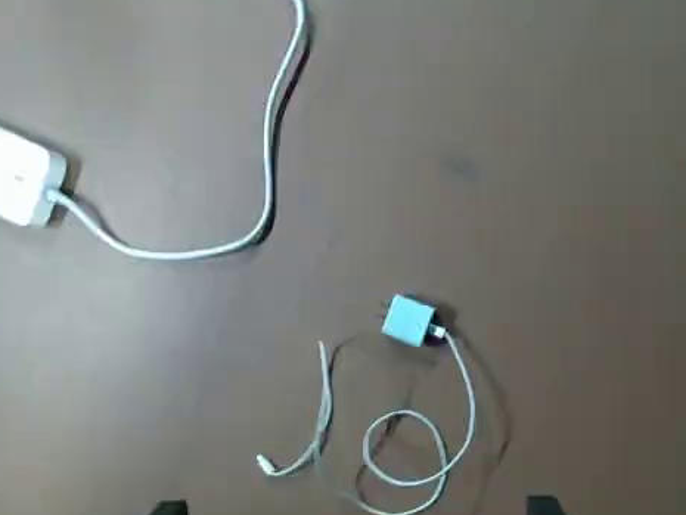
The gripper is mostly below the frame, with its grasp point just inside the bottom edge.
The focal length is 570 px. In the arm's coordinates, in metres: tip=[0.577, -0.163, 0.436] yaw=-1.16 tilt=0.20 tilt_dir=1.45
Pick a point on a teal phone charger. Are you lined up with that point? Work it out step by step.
Teal phone charger: pixel (410, 320)
Where the gripper would land: (460, 348)
Gap right in the picture ≈ -0.047 m
Gap up in the picture ≈ 0.029 m
Picture right, in the arm's axes = (cos(yaw), sin(yaw)) = (cos(-1.16), sin(-1.16)) = (0.399, -0.917)
Picture up, in the arm's axes = (-sin(yaw), cos(yaw)) = (0.917, 0.399)
Move = gap right · picture right + gap up · picture up = -0.047 · (0.399, -0.917) + 0.029 · (0.917, 0.399) = (0.008, 0.055) m
Target = tip + move = (0.577, -0.163) + (0.008, 0.055) = (0.585, -0.108) m
Distance to move = √(0.008² + 0.055²) = 0.056 m
Lined up (within 0.02 m)? 0.056 ≥ 0.02, so no
